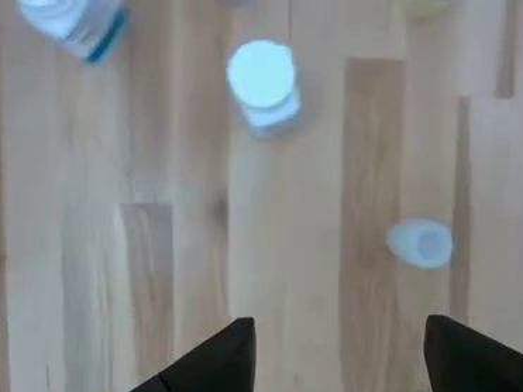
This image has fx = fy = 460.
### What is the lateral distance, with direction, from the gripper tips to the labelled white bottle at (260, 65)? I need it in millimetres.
The lateral offset of the labelled white bottle at (260, 65) from the gripper fingertips is 33 mm left.

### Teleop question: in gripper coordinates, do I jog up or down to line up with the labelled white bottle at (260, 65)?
To aim directly at the labelled white bottle at (260, 65), the end effector must shift, in its own frame, up.

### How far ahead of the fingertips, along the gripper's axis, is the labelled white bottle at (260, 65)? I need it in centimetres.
To be level with the labelled white bottle at (260, 65), the gripper must still advance 19.3 cm.

